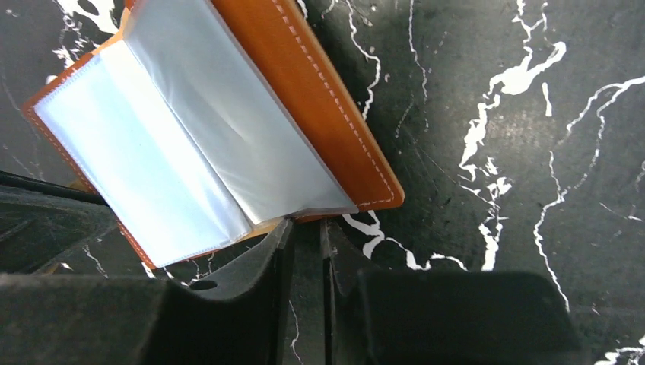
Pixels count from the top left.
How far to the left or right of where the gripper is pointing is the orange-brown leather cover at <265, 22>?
left 0.011 meters
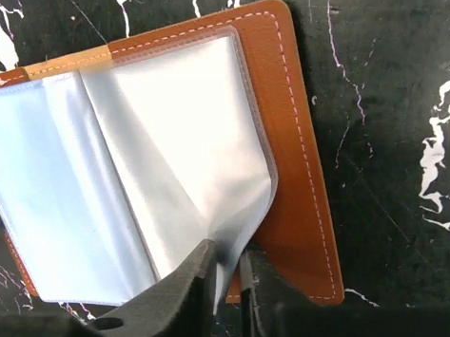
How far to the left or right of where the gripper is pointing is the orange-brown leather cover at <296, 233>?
right 0.024 meters
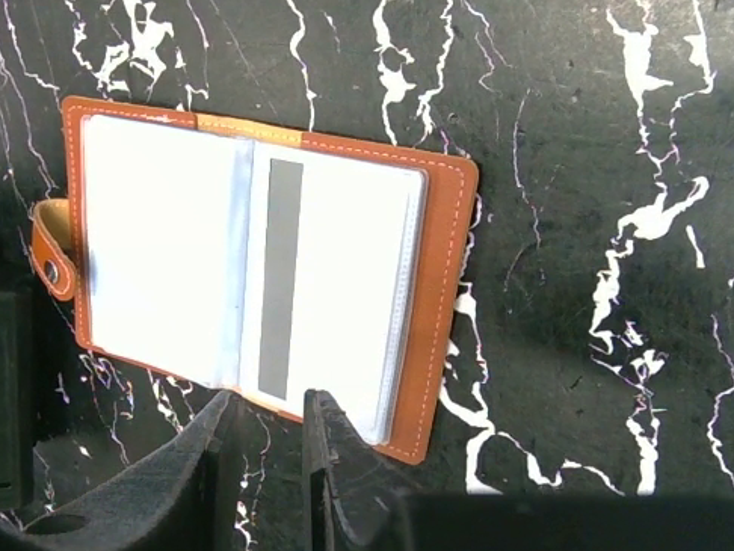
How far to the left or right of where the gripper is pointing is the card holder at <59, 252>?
left 0.084 meters
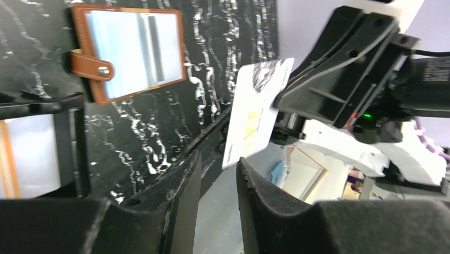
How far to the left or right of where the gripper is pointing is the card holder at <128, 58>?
left 0.110 meters
